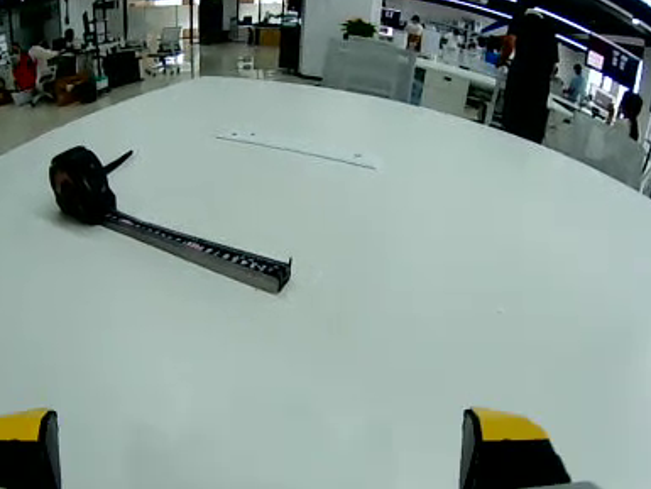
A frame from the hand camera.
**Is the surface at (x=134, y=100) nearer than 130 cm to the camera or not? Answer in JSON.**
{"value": true}

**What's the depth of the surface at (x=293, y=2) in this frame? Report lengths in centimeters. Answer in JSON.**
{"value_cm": 508.7}

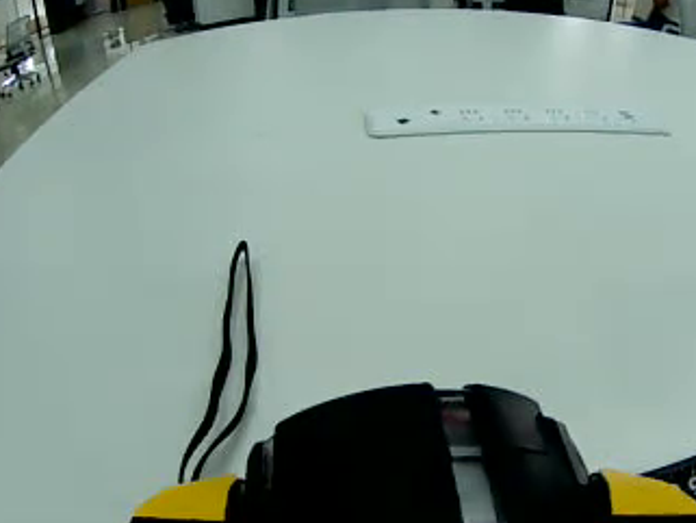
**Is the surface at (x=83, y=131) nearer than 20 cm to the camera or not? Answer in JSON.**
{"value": false}

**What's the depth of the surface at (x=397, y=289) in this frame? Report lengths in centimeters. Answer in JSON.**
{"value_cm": 22.5}

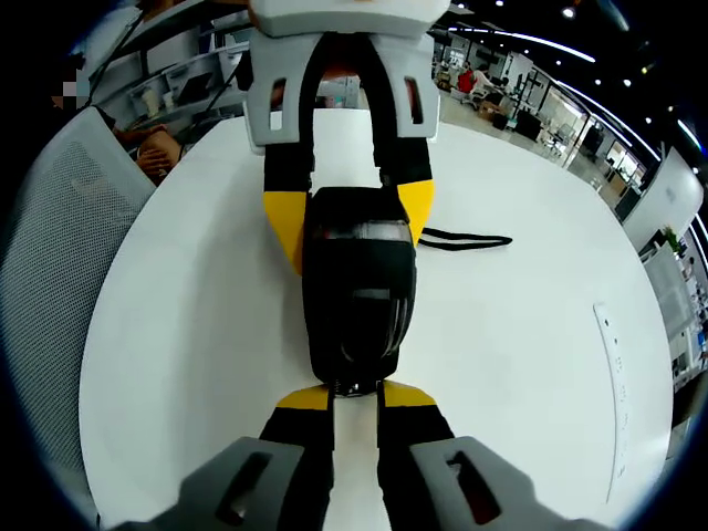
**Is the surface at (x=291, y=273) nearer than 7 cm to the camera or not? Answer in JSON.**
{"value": false}

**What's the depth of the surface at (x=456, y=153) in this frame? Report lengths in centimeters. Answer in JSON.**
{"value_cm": 31.5}

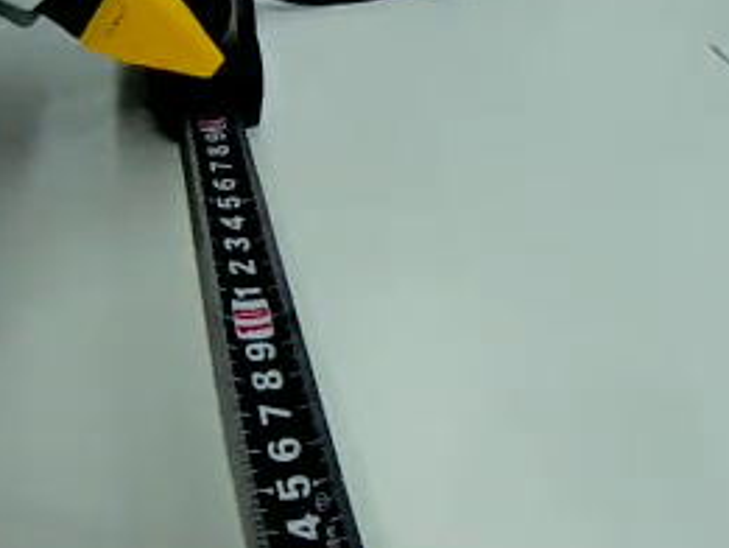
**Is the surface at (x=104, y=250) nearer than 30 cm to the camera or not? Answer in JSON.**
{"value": true}

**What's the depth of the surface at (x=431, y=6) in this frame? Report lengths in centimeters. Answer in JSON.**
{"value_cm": 30.7}

